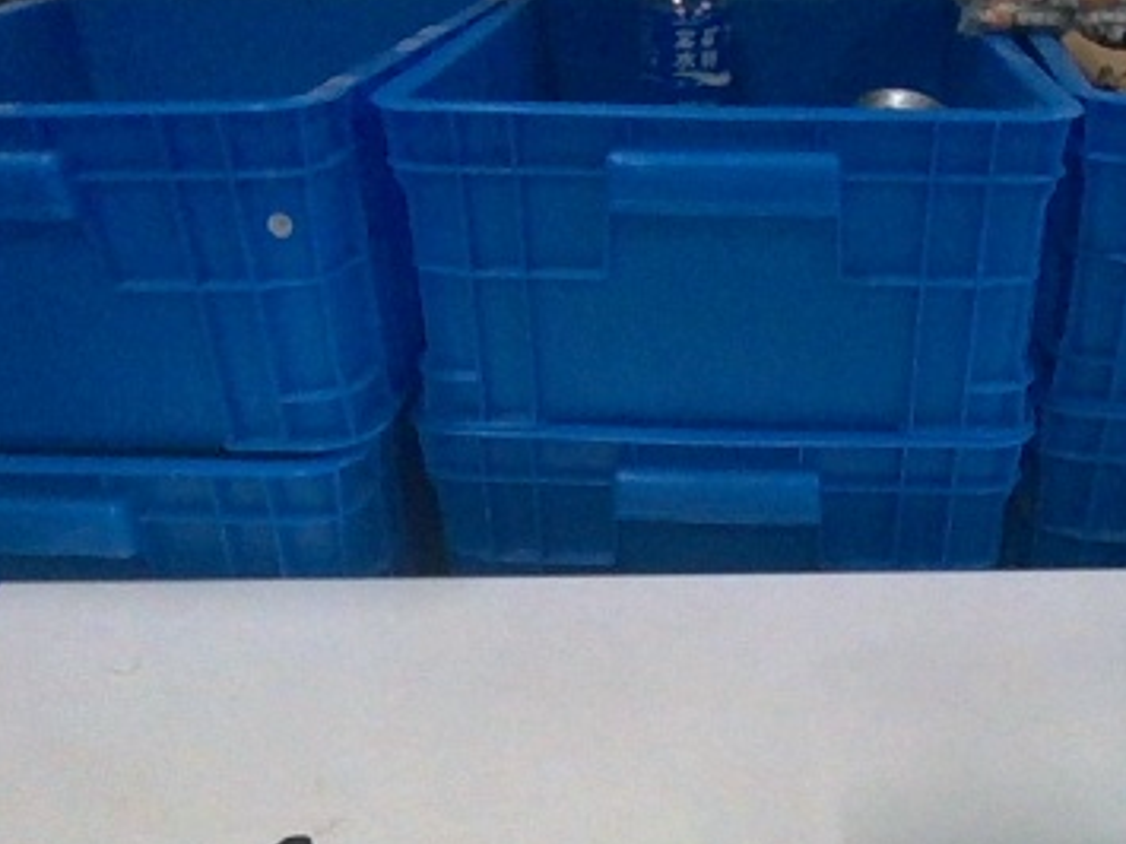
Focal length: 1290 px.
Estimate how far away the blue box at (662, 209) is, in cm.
58.7
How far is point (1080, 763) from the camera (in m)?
0.498
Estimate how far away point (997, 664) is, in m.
0.556
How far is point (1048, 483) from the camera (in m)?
0.698
